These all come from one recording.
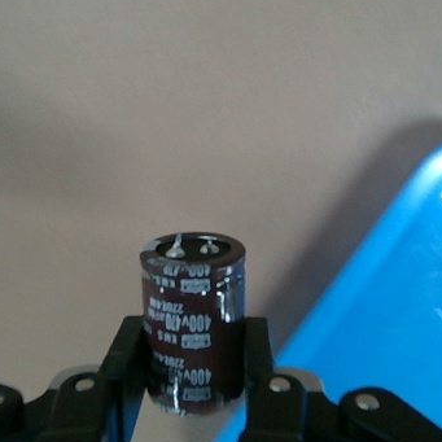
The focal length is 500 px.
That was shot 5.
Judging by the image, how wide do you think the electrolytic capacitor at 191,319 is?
roughly 2.8cm
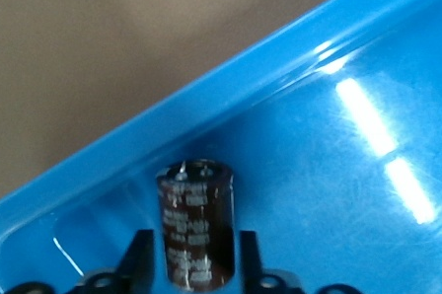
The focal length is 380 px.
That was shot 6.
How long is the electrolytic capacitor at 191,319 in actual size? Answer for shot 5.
roughly 5.1cm
